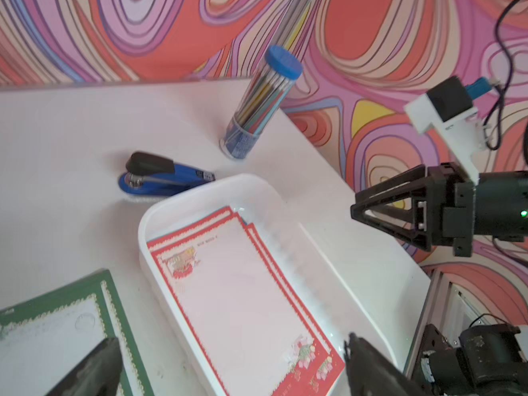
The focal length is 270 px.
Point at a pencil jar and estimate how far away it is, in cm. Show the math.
Pixel: (273, 80)
Opposite edges: (244, 94), (273, 113)
Size in the image = √((273 - 244)² + (113 - 94)²) = 35 px
Actual size ≈ 6.3 cm
Distance from the camera = focal length · actual size / size in the image = 270 · 6.3 / 35 = 48.6 cm
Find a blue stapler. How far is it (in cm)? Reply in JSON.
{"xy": [154, 177], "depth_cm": 40.2}
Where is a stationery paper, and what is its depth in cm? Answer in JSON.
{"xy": [260, 337], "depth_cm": 37.0}
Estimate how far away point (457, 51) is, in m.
0.554
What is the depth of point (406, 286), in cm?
59.4
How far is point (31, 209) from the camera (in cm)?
33.3
